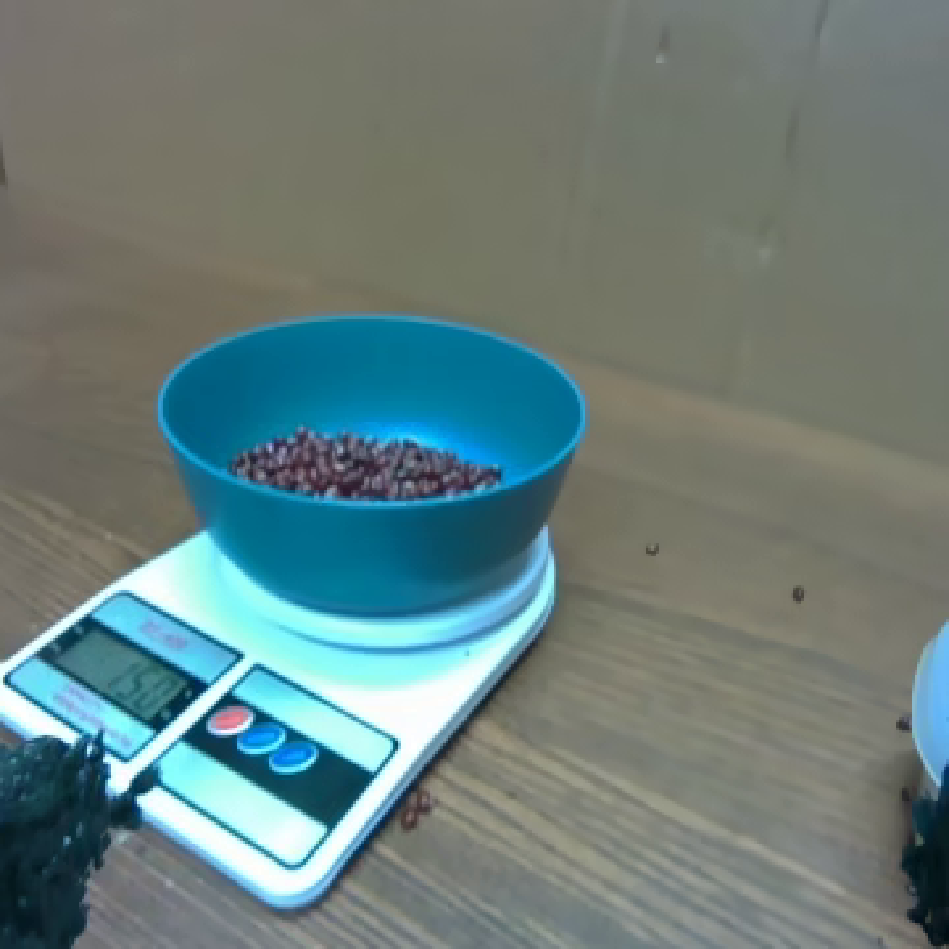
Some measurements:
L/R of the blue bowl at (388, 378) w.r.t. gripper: left
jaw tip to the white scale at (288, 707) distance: 9 in
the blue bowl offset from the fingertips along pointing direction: 13 in
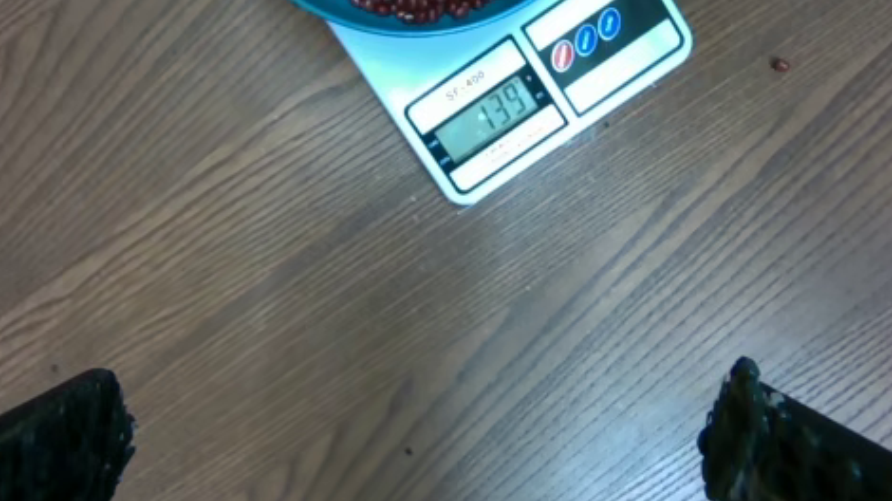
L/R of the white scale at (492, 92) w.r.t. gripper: right
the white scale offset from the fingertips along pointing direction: 9 in
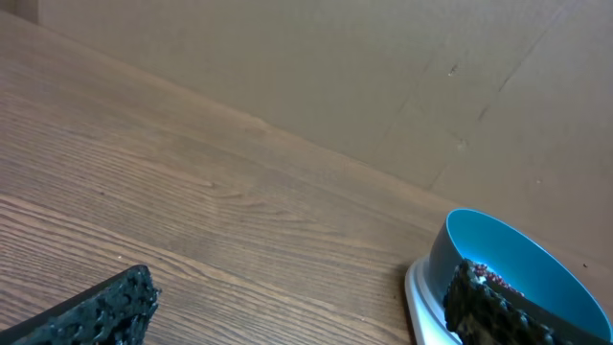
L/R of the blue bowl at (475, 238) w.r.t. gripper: right
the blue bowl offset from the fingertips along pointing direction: 10 in
